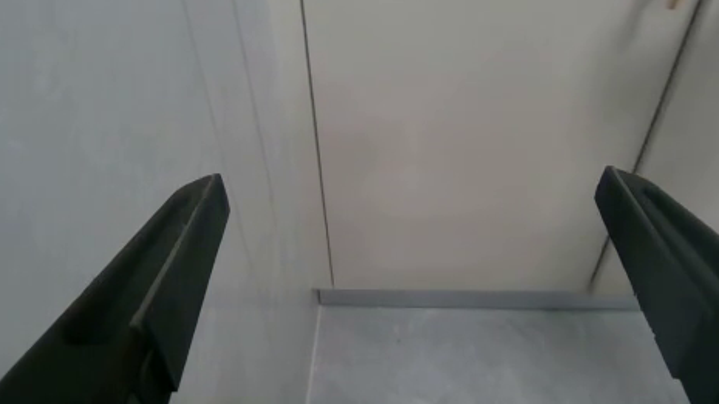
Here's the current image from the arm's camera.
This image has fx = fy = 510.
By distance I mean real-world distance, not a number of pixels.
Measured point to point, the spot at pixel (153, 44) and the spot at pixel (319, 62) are 29.4 cm apart.
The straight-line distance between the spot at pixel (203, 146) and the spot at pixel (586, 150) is 47.0 cm.
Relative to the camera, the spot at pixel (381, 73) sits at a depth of 55.3 cm.
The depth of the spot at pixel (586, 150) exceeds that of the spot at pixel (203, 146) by 26.8 cm.
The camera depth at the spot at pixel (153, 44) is 26.7 cm.
